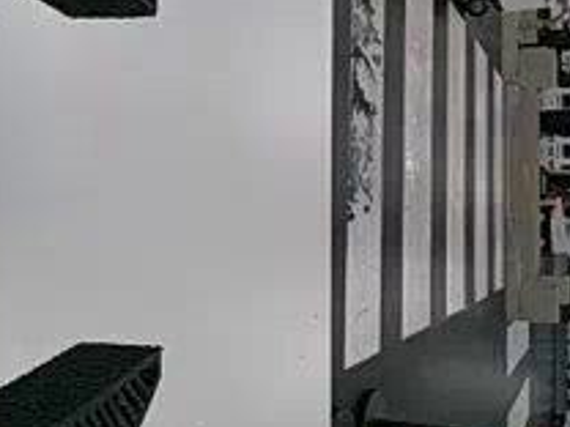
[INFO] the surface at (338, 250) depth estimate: 244.8 cm
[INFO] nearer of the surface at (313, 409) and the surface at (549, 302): The surface at (313, 409)
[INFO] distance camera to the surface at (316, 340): 60.3 cm
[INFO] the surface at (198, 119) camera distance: 44.4 cm
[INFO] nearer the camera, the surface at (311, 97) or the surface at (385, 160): The surface at (311, 97)
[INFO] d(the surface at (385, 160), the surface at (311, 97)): 238.9 cm
